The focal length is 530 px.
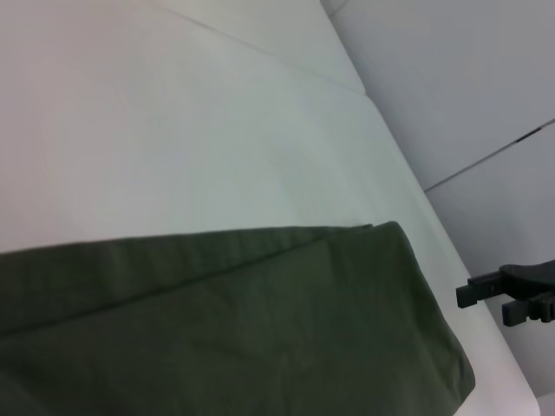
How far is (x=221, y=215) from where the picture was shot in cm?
40.8

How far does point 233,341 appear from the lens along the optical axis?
1.131ft

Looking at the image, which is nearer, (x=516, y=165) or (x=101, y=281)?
(x=101, y=281)

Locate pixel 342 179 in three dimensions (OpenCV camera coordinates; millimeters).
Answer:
(85, -39, 639)

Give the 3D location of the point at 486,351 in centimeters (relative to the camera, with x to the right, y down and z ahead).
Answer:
(29.7, 19.5, 74.0)

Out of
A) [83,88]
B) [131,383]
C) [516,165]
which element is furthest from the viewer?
[516,165]

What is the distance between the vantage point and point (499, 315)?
0.861 metres

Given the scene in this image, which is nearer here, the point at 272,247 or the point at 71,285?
the point at 71,285

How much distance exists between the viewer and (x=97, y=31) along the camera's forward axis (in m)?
0.402

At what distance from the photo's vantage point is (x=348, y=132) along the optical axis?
0.744 meters

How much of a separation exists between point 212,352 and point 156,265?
0.064 meters

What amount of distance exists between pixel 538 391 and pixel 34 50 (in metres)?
0.856

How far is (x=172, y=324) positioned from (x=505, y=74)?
740 millimetres

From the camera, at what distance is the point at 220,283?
364mm

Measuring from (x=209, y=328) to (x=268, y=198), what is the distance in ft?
0.561

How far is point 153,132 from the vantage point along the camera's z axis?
0.393 m

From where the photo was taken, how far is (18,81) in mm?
317
